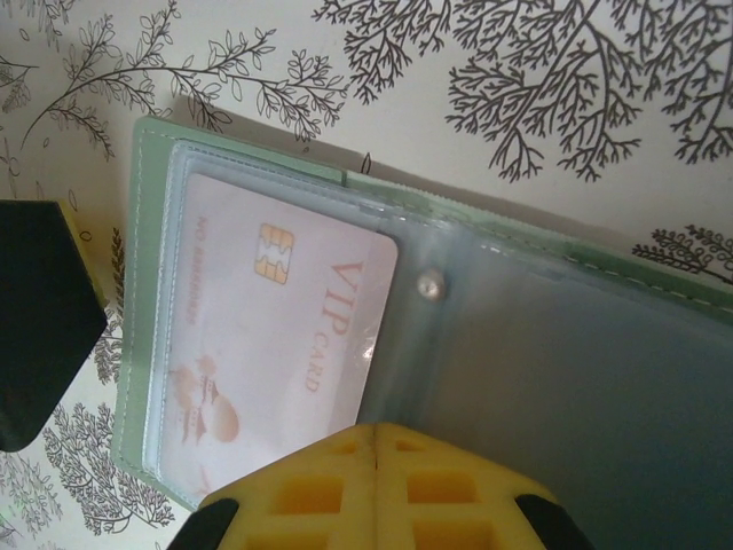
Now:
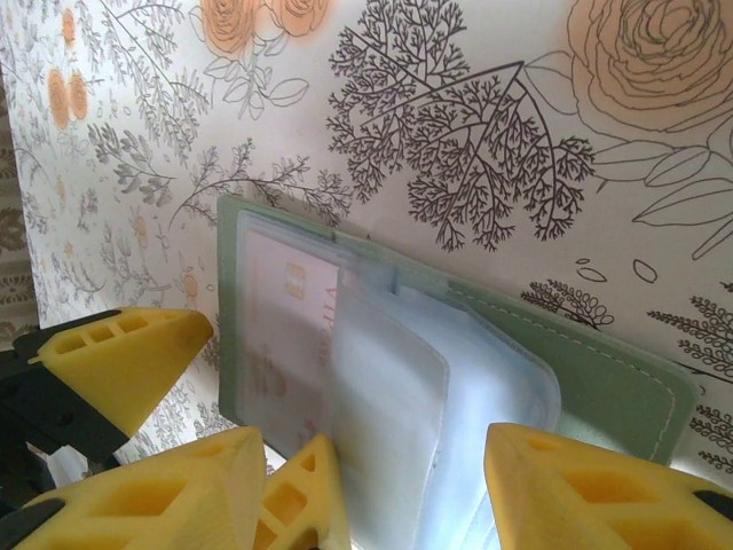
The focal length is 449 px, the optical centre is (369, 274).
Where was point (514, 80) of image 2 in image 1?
out of view
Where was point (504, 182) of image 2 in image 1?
[632, 68]
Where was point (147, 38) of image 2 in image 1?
out of view
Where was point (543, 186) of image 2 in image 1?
[707, 73]
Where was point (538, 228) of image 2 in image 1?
[685, 143]
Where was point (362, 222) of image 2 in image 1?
[360, 135]
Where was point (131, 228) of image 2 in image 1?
out of view
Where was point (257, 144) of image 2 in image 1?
[185, 12]
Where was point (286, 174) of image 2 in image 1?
[233, 59]
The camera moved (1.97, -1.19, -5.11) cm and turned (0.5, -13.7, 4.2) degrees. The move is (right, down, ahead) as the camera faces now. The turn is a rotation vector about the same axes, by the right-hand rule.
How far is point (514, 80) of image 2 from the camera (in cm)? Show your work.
In image 1: out of view, so can't triangulate
Depth by eye ≈ 10.1 cm
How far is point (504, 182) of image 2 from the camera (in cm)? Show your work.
In image 1: (632, 68)
Lens distortion: small
Without the rotation = (632, 68) rotated by (-0.5, 13.7, -4.2) degrees = (781, 7)
Shift in x = 781 − 504 = 277 px
Pixels from centre = 781 − 369 = 412 px
Depth = (focal length × move right − pixels from centre × move ahead) / shift = (449 × 1.97 − 412 × (-5.11)) / 277 = (884.53 − (-2105.32)) / 277 = 2989.85 / 277 = 10.8 cm
